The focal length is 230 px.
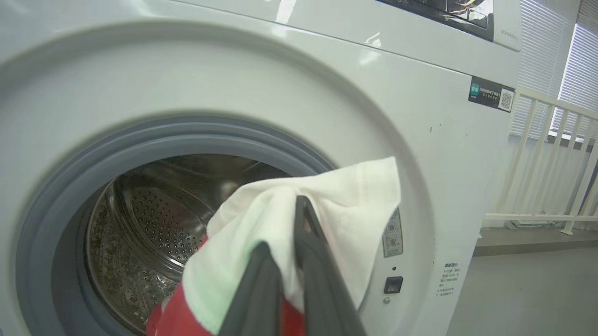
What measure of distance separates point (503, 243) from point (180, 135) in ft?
5.570

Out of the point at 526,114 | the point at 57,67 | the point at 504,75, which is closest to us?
the point at 57,67

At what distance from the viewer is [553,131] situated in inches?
52.79

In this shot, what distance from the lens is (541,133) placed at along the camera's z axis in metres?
1.308

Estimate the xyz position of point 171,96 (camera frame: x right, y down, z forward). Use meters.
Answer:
(-0.083, -0.054, 0.146)

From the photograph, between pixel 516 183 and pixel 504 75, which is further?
pixel 516 183

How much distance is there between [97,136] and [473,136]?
0.929 ft

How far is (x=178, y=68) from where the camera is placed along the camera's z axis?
0.468 feet

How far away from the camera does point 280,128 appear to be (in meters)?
0.166

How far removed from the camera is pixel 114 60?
0.134 meters

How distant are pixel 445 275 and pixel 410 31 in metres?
0.229

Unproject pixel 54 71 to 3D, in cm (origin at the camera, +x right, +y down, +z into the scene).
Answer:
(-14.8, -6.6, 12.8)

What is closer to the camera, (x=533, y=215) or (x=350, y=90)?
(x=350, y=90)

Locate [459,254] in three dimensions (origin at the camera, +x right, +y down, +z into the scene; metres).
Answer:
(0.161, 0.075, 0.226)

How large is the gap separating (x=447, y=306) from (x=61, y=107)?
1.247ft

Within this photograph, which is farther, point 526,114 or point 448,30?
point 526,114

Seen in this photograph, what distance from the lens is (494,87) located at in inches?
7.34

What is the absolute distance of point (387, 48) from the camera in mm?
162

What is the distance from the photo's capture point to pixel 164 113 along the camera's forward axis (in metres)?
0.147

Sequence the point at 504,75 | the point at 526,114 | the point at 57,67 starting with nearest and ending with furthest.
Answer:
the point at 57,67
the point at 504,75
the point at 526,114

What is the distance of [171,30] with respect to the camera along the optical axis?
0.133 m

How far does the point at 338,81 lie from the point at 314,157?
0.190ft

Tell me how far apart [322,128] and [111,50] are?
0.471 ft
